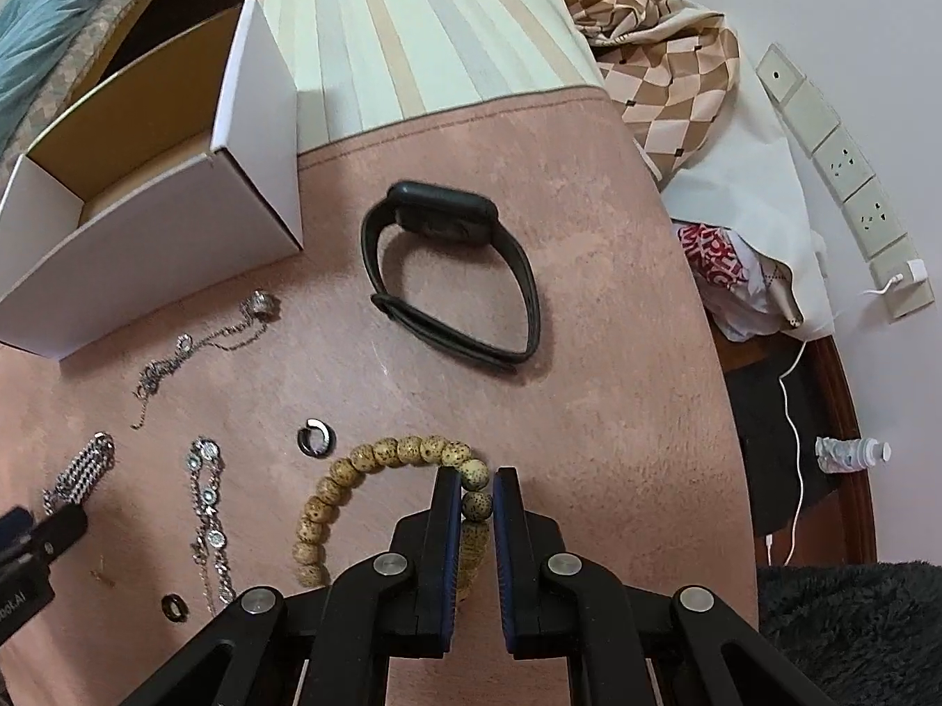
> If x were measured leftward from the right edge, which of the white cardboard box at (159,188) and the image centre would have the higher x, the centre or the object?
the object
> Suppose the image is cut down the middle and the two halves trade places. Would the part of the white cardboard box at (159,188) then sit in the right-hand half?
yes
